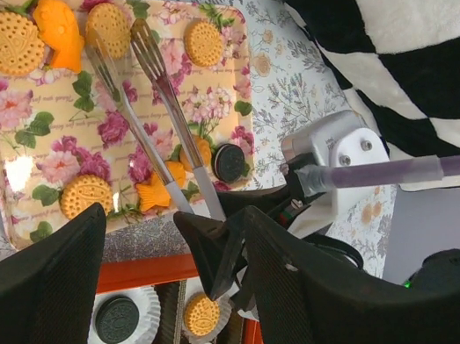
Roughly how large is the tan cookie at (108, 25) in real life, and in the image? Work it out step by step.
Actual size ≈ 4.5 cm
Opposite edges: (108, 3), (108, 54)
Apparent size = 54 − 3 = 51 px
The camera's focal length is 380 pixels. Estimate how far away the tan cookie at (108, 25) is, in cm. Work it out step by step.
Depth = focal length × actual size / apparent size = 380 × 4.5 / 51 = 33.5 cm
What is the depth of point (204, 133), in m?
0.436
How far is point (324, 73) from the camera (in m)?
0.578
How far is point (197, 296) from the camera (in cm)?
45.0
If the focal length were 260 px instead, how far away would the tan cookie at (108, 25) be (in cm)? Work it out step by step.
Depth = focal length × actual size / apparent size = 260 × 4.5 / 51 = 22.9 cm
